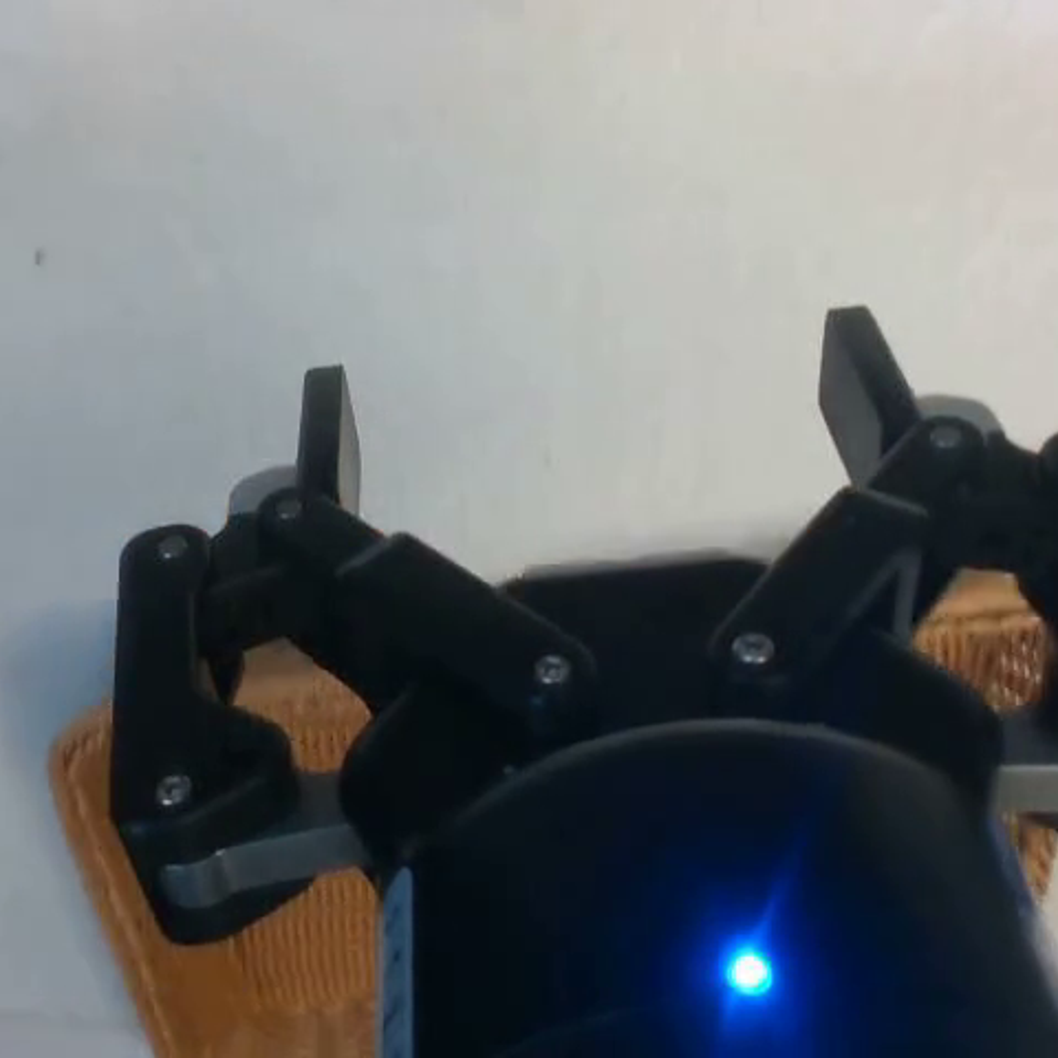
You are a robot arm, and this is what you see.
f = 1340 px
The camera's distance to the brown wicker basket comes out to 66.8 cm.
